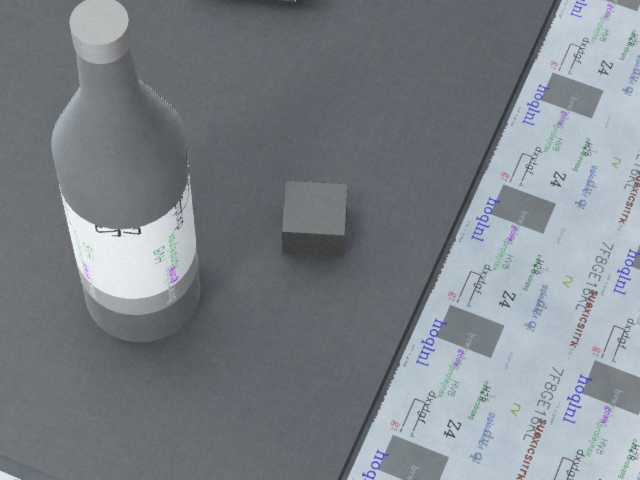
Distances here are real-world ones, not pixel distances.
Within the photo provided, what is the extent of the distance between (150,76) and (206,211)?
11.7 centimetres

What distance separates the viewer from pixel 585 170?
208.1 centimetres

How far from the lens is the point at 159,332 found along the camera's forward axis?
45.27 inches

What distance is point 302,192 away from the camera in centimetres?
117.7

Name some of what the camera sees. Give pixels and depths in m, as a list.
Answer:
- block (314, 218): 1.168 m

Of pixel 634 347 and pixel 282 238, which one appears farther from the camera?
pixel 634 347

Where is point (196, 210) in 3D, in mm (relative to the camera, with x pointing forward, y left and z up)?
(1205, 83, 20)

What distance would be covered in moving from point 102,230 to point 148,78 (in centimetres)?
25.1

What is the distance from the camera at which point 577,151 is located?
82.42 inches

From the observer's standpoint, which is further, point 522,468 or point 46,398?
point 522,468

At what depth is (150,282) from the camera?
1088mm

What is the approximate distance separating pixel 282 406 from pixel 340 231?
0.12 meters

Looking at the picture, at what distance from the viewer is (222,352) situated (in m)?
1.15

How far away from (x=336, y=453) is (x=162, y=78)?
12.10 inches

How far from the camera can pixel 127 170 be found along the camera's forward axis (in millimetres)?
984

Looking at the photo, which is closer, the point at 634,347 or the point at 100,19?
the point at 100,19

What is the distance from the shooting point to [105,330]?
1.16 metres

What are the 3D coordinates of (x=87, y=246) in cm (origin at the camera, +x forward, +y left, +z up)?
(105.9, 13.8, -0.4)
